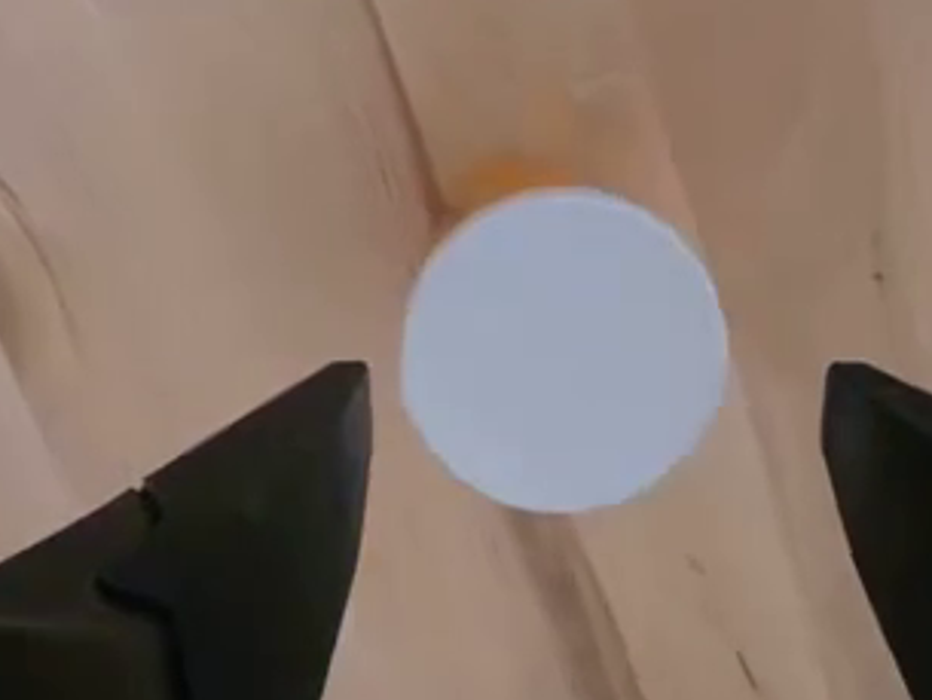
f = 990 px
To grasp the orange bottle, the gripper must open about 5 centimetres.
